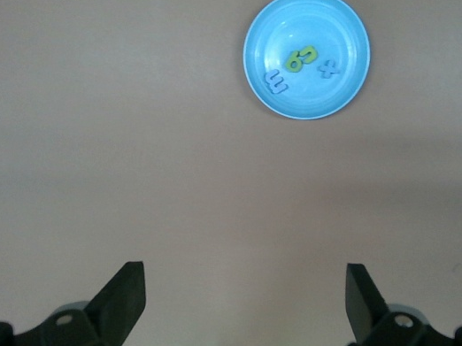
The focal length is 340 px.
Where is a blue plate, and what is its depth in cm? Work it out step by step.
Position in the image: (305, 45)
Edges: (243, 54), (369, 54)
Size in pixels = 369 - 243 = 126 px
Real size ≈ 20.0 cm
Depth = focal length * real size / size in pixels = 340 * 20.0 / 126 = 54.0 cm
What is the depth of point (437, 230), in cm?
60.7
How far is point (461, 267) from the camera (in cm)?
61.7
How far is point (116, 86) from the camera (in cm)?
59.4
